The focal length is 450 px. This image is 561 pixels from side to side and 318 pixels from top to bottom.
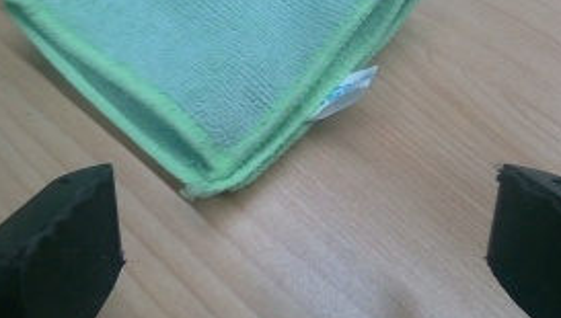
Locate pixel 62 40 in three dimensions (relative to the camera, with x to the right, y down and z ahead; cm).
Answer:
(-8.2, -4.5, 16.4)

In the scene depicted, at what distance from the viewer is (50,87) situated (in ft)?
0.580

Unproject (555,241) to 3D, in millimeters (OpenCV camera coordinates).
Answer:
(45, 13, 74)

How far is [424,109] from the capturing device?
17.2 cm

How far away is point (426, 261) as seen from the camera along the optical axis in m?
0.142

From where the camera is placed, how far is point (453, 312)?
135 mm

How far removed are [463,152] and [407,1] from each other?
0.064m

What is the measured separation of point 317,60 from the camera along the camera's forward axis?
0.511ft

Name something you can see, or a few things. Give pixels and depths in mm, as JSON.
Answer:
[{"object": "small white tag", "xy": [348, 91], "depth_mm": 157}]

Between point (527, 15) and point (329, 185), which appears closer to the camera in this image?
point (329, 185)

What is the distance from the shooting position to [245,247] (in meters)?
0.144

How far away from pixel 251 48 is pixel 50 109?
0.274 feet

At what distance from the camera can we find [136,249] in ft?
0.471

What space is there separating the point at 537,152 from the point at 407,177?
0.160 ft

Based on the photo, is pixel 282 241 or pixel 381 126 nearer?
pixel 282 241

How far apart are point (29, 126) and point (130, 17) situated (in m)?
0.057

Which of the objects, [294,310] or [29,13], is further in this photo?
[29,13]

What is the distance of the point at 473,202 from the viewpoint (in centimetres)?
15.3
